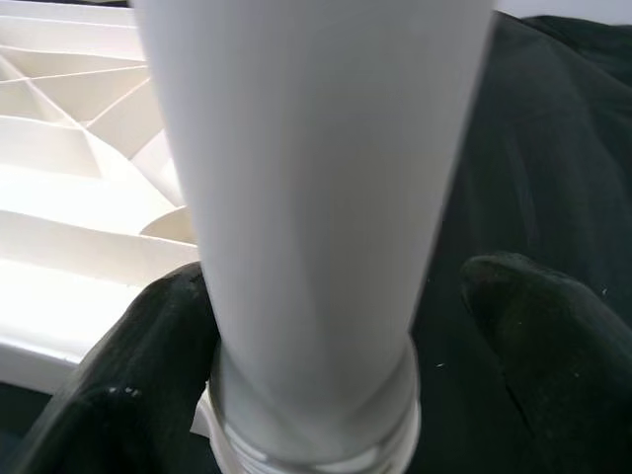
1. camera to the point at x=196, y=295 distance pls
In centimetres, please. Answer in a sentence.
The range from the camera to the point at x=196, y=295 is 7.2 centimetres.
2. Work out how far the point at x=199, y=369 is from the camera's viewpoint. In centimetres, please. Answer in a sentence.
The point at x=199, y=369 is at a depth of 7.1 centimetres.
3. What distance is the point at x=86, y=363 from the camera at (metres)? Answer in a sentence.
Relative to the camera, the point at x=86, y=363 sits at a depth of 0.061 metres.
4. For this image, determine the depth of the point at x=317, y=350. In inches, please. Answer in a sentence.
The distance from the camera to the point at x=317, y=350 is 2.4 inches.
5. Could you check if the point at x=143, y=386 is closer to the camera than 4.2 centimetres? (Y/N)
N
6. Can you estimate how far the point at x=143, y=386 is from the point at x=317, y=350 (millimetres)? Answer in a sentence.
The distance separating the point at x=317, y=350 and the point at x=143, y=386 is roughly 26 millimetres.
